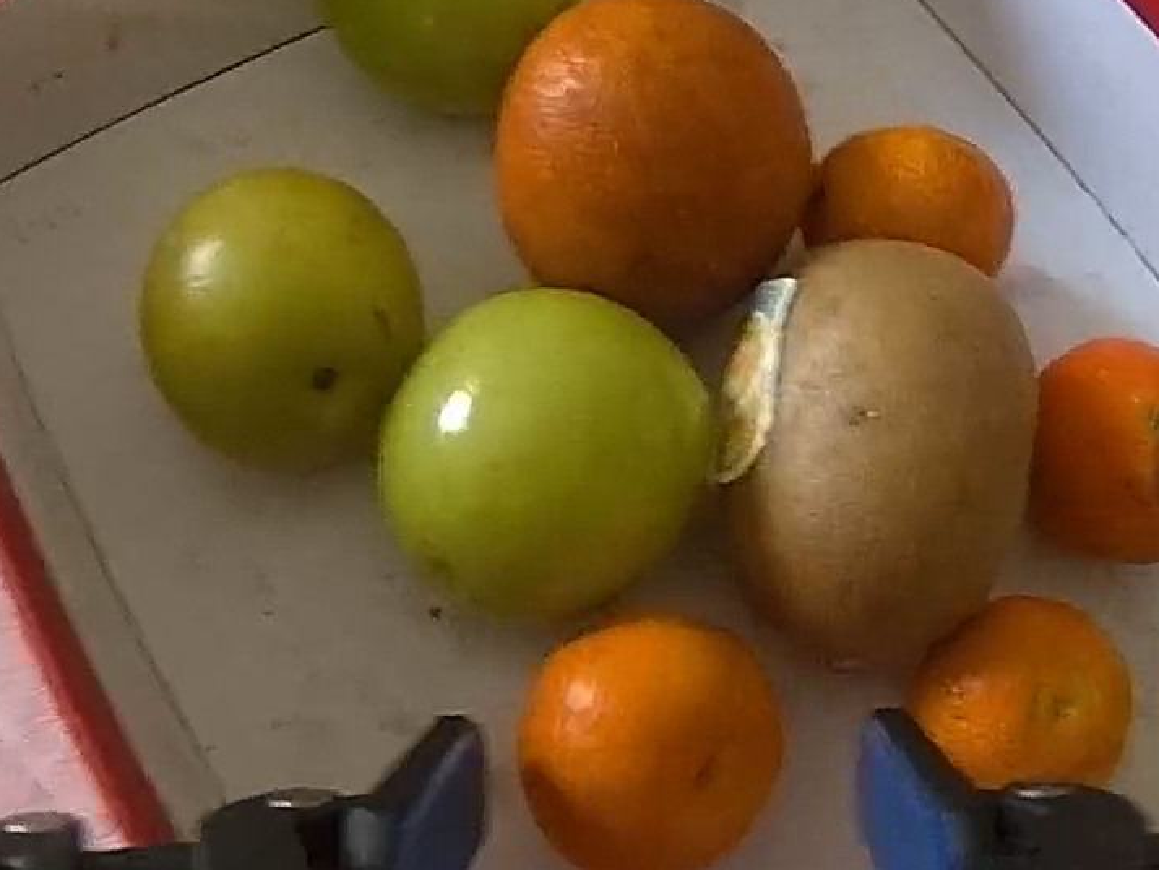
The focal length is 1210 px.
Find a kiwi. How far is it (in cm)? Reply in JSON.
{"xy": [870, 526], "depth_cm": 17.4}
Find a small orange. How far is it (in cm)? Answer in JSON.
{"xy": [1023, 693], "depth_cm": 18.0}
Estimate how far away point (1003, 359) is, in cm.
18.3
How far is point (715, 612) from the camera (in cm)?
20.2
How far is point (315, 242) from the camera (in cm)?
17.7
